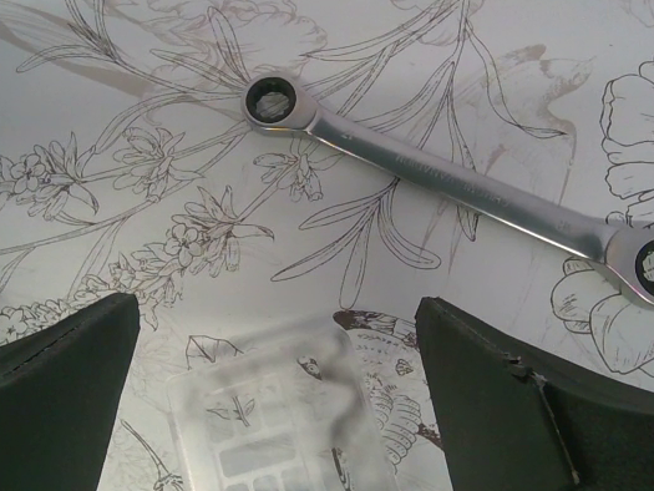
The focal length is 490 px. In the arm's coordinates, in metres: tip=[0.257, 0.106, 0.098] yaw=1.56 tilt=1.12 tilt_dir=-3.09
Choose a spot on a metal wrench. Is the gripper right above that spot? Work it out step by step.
Metal wrench: pixel (633, 257)
Going straight down, the gripper lands at: (297, 329)
Error right in the image ≈ 0.151 m
Error up in the image ≈ 0.028 m
Image right, in the arm's axes = (cos(yaw), sin(yaw)) = (cos(1.56), sin(1.56)) = (0.011, 1.000)
Image up, in the arm's axes = (-sin(yaw), cos(yaw)) = (-1.000, 0.011)
Move = error right · image right + error up · image up = 0.151 · (0.011, 1.000) + 0.028 · (-1.000, 0.011) = (-0.026, 0.151) m
Goal = tip + move = (0.257, 0.106) + (-0.026, 0.151) = (0.231, 0.257) m
Length of the move = √((-0.026)² + 0.151²) = 0.153 m
Lined up (within 0.02 m)? 0.153 ≥ 0.02, so no
